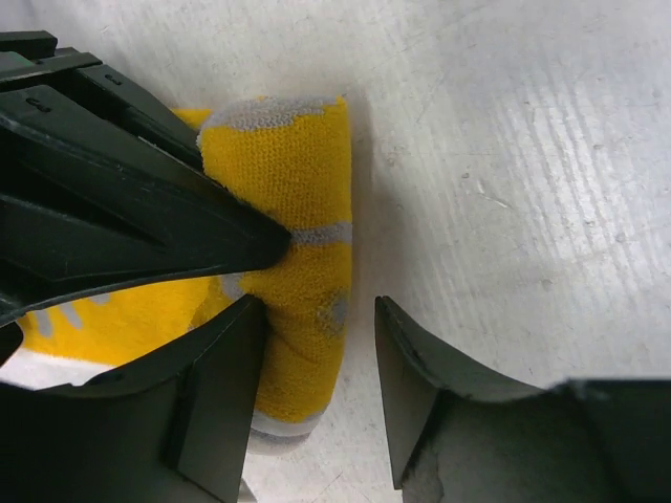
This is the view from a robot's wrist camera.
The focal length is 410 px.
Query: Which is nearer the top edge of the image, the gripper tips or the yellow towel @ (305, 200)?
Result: the yellow towel @ (305, 200)
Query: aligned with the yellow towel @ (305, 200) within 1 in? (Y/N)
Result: N
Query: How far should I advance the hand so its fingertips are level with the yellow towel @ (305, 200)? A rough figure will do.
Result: 1 cm
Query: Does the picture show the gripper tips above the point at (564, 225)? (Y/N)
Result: N
